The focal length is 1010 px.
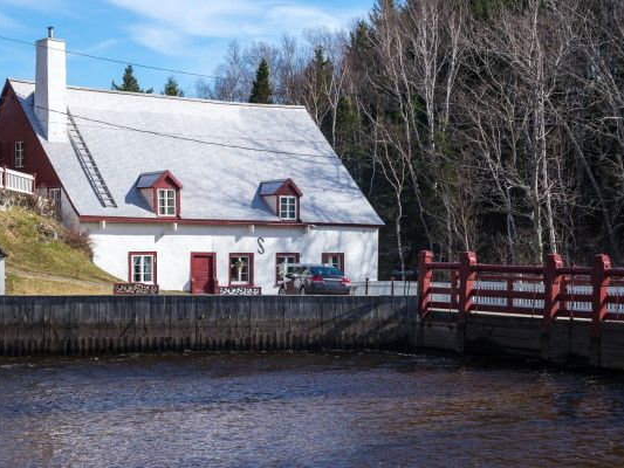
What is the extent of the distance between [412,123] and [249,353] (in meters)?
27.5

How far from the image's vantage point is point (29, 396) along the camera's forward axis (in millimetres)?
21545

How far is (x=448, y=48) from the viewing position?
52.4 metres

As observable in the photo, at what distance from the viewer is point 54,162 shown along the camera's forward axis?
139ft

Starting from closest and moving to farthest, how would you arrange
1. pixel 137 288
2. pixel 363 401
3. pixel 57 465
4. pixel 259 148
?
pixel 57 465
pixel 363 401
pixel 137 288
pixel 259 148

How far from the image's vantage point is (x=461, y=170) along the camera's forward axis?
49.0 meters

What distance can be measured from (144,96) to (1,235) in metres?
13.0

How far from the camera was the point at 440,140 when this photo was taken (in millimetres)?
50488

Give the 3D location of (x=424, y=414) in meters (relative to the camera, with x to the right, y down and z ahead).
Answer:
(2.19, 3.53, 19.62)

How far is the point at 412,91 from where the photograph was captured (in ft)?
186

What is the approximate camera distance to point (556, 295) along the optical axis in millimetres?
25205

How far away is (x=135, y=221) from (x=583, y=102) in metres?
21.1

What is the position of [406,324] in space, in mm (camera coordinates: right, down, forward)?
(2785, 2665, 29555)

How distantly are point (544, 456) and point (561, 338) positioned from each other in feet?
30.0

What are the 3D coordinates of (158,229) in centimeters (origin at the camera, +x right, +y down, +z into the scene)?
(-642, -17, 4208)

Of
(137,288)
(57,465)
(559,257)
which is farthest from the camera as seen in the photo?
(137,288)

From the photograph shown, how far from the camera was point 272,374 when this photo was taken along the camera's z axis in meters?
24.8

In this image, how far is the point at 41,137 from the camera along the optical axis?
4331cm

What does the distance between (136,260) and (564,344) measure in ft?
70.6

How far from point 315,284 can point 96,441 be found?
21604mm

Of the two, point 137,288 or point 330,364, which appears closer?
point 330,364

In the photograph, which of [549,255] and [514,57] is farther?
[514,57]

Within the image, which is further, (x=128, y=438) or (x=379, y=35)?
(x=379, y=35)
